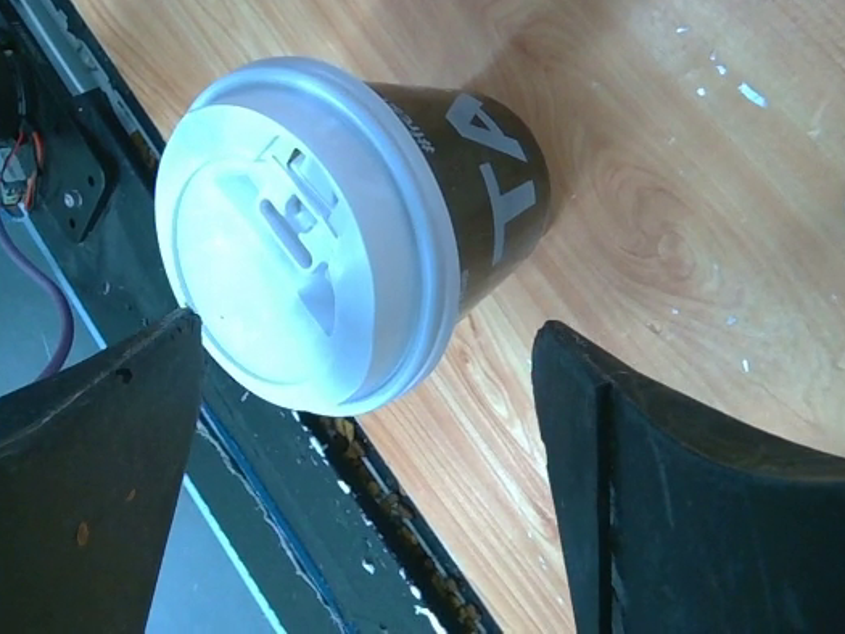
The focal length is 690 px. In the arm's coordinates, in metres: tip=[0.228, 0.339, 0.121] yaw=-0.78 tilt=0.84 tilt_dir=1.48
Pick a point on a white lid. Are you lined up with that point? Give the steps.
White lid: at (308, 247)
Spot straight below the gripper: (372, 324)
Error right in the image ≈ -0.014 m
Error up in the image ≈ 0.016 m
Image right, in the arm's axes = (cos(yaw), sin(yaw)) = (cos(-0.78), sin(-0.78)) = (0.711, -0.703)
Image up, in the arm's axes = (-sin(yaw), cos(yaw)) = (0.703, 0.711)
Move = error right · image right + error up · image up = -0.014 · (0.711, -0.703) + 0.016 · (0.703, 0.711) = (0.001, 0.021) m
New position = tip + move = (0.228, 0.339) + (0.001, 0.021) = (0.229, 0.360) m
Length of the move = √(0.001² + 0.021²) = 0.021 m
Lined up (within 0.02 m)? 0.021 ≥ 0.02, so no
